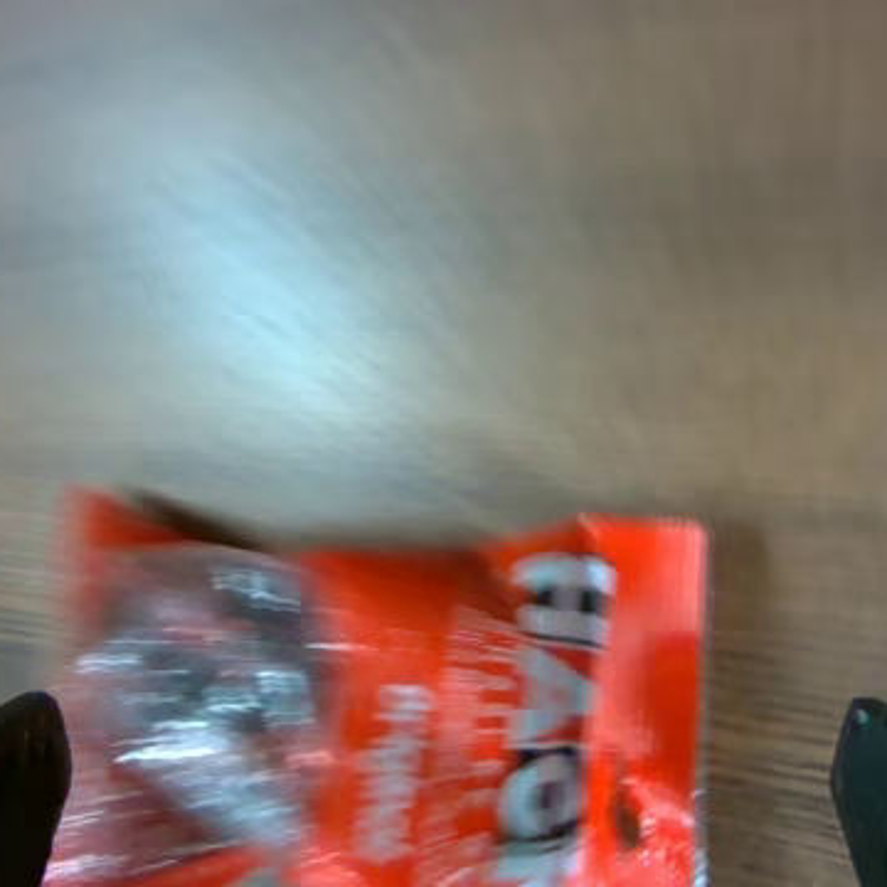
Fingertips: closer than 7 centimetres to the snack packet? Format: JSON -> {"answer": false}
